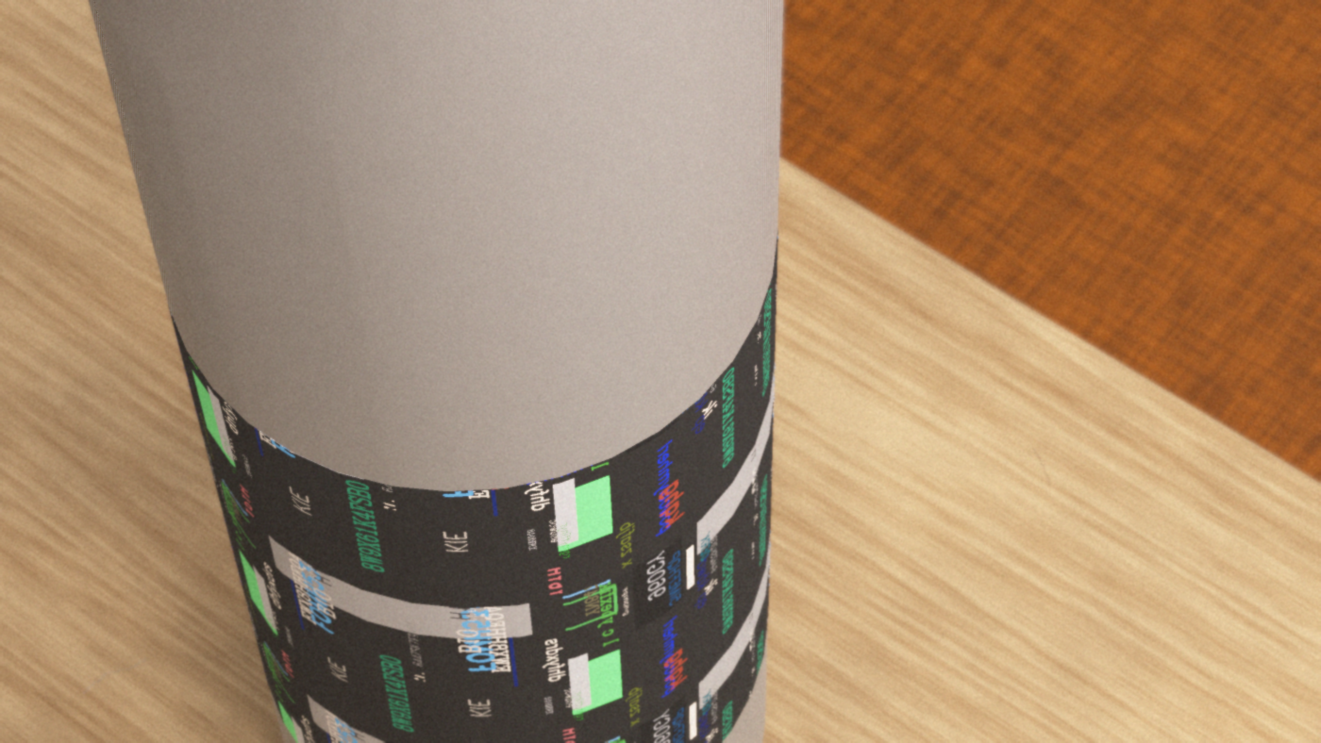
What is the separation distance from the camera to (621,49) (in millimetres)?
363

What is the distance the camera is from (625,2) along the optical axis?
361 millimetres

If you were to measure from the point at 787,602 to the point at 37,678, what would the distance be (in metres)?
0.14

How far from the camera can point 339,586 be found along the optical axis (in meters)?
0.46

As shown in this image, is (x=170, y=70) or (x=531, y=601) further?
(x=531, y=601)

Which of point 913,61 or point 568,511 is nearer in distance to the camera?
point 568,511

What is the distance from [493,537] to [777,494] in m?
0.17

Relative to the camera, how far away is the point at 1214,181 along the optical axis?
54.88 inches

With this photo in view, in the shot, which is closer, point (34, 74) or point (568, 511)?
point (568, 511)

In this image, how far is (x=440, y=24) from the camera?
1.164ft

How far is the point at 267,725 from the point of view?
581 millimetres

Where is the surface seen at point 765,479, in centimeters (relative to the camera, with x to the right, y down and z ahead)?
(1.6, 1.7, 49.0)

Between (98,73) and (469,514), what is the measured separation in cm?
26.3

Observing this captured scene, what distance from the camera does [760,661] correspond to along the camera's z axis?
0.54 m

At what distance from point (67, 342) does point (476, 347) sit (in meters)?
0.25

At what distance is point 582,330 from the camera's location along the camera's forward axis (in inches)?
15.79

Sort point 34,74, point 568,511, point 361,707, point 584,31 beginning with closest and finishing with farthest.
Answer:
point 584,31 → point 568,511 → point 361,707 → point 34,74

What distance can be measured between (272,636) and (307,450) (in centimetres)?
8.0

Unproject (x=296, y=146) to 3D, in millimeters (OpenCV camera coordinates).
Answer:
(-42, -26, 366)

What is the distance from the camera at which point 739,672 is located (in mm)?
522

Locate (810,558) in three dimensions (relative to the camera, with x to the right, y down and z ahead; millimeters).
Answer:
(28, 35, 598)

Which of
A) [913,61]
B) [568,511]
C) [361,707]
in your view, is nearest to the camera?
[568,511]

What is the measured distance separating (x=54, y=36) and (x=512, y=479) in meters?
0.28
